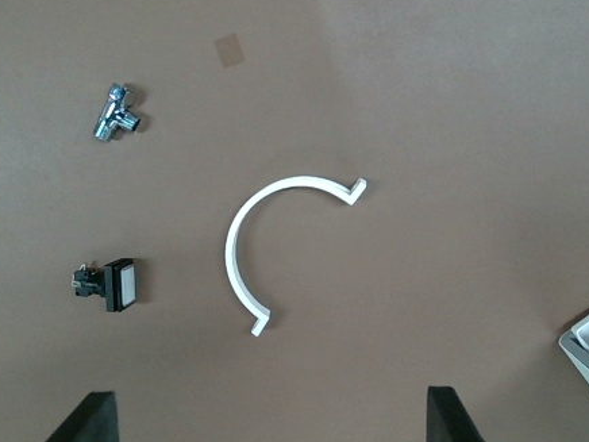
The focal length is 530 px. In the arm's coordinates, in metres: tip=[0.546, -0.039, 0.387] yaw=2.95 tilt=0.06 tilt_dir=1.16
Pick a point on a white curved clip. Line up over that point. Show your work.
White curved clip: pixel (326, 185)
Going straight down, the gripper lands at: (303, 206)
Gap right in the picture ≈ 0.024 m
Gap up in the picture ≈ 0.023 m
Picture right, in the arm's axes = (cos(yaw), sin(yaw)) = (cos(2.95), sin(2.95)) = (-0.982, 0.190)
Picture up, in the arm's axes = (-sin(yaw), cos(yaw)) = (-0.190, -0.982)
Move = gap right × picture right + gap up × picture up = 0.024 × (-0.982, 0.190) + 0.023 × (-0.190, -0.982) = (-0.028, -0.018) m
Target = tip + move = (0.546, -0.039) + (-0.028, -0.018) = (0.518, -0.057) m
Distance to move = √((-0.028)² + (-0.018)²) = 0.033 m
Already lined up (within 0.02 m)? 0.033 ≥ 0.02, so no
